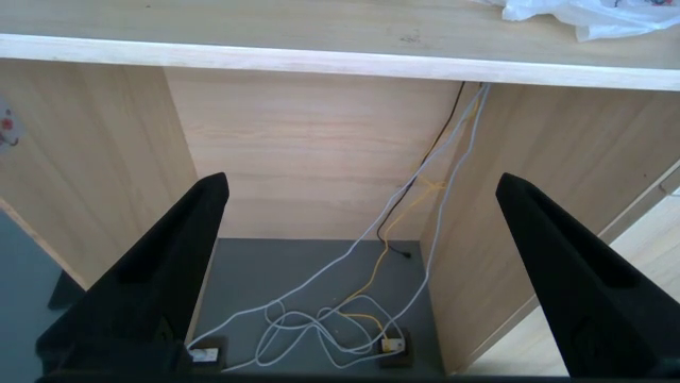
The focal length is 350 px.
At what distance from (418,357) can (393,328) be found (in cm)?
11.5

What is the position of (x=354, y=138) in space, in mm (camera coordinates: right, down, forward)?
(39, -163, 1002)

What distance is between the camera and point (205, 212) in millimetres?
99

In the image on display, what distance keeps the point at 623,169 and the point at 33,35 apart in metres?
0.656

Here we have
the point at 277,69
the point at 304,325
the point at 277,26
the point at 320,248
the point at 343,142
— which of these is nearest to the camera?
the point at 277,69

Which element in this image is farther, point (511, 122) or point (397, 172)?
point (397, 172)

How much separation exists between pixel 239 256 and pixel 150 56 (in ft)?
3.766

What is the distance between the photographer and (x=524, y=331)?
0.749m

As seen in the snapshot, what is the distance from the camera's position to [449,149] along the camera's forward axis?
40.15 inches

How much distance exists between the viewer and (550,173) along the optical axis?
643 millimetres

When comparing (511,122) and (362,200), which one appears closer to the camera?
(511,122)

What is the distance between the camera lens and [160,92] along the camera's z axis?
83.0 cm

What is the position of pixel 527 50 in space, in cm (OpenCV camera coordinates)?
(13.4, -10.4, 25.0)

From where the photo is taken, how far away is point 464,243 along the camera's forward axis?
97.5cm

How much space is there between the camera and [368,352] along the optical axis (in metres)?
1.108

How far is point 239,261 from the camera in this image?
1.280 metres

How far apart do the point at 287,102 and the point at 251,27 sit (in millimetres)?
670
